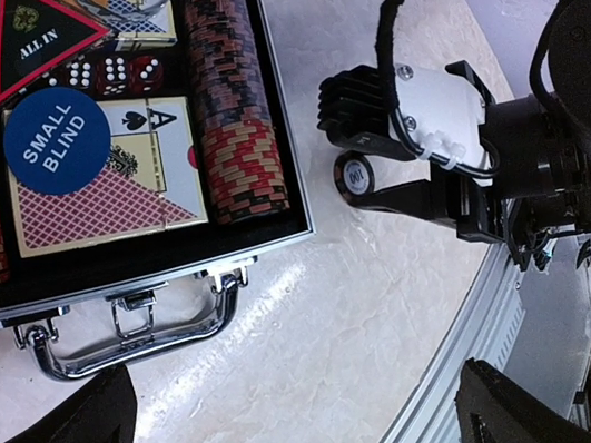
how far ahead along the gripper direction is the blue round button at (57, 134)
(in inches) Around 3.2 in
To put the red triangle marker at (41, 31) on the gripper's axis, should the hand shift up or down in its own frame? Up
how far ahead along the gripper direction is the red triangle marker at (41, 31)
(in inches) Around 3.7 in
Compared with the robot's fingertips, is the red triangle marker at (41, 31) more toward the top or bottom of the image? Top
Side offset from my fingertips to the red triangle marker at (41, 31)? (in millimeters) 109 mm left
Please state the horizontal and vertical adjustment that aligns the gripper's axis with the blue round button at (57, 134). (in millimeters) 100 mm left, then 47 mm up
